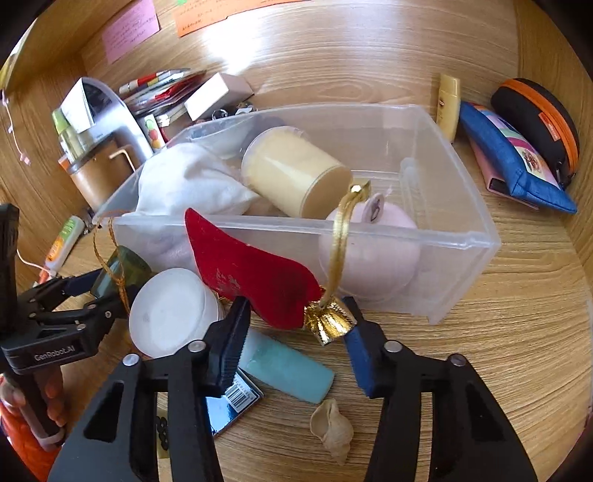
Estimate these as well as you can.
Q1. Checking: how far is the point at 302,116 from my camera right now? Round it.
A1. About 0.19 m

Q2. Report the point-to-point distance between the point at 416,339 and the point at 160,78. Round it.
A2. About 0.43 m

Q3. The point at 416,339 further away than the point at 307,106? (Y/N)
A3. N

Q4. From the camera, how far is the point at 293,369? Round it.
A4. About 0.11 m

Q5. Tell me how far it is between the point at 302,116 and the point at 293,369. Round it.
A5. About 0.20 m

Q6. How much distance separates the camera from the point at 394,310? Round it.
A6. About 0.13 m

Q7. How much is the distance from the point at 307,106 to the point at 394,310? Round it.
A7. About 0.18 m

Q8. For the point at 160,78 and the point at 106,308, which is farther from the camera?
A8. The point at 160,78

